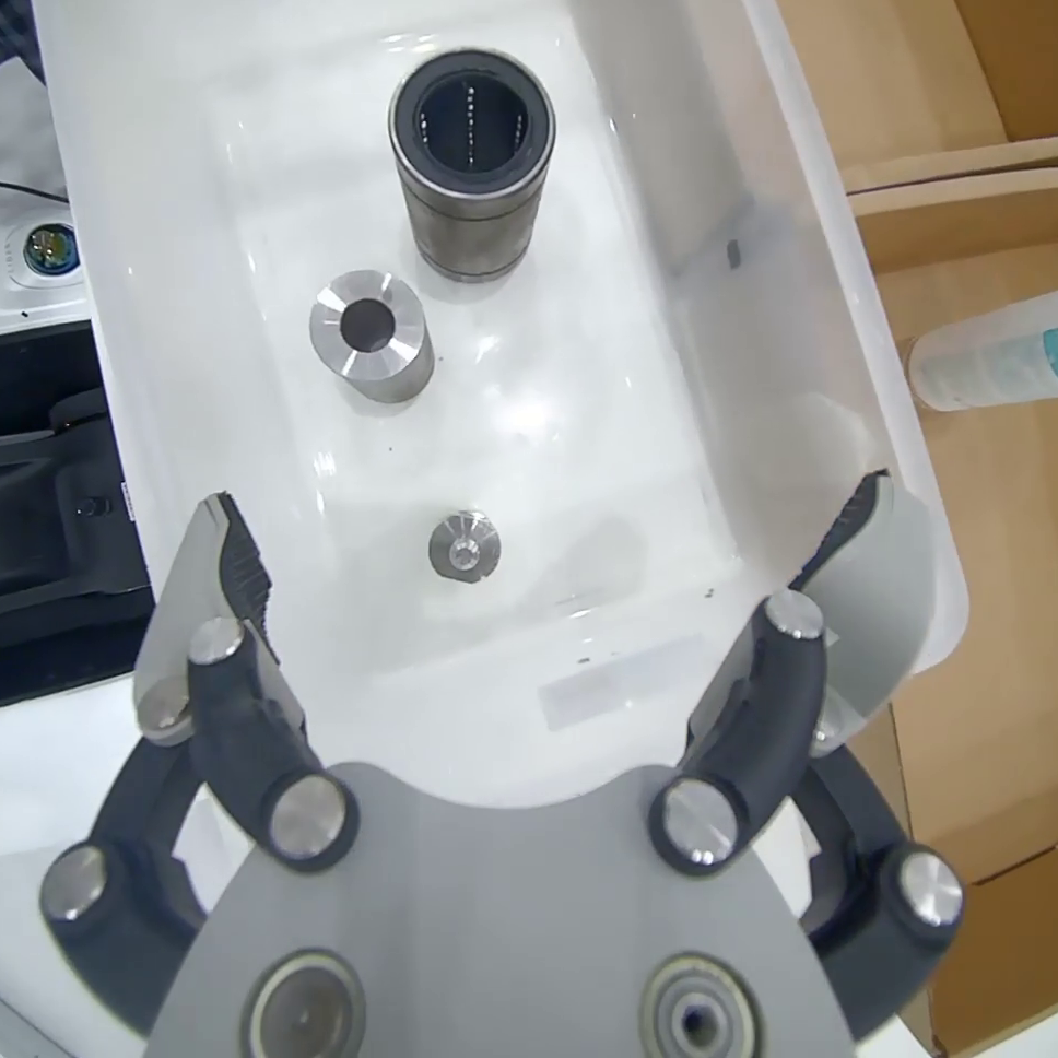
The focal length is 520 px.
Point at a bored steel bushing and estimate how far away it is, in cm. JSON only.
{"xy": [470, 118], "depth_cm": 17.6}
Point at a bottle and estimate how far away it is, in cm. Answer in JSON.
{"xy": [1057, 330], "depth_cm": 16.5}
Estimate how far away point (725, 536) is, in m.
0.229
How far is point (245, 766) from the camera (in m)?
0.067
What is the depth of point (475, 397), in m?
0.224
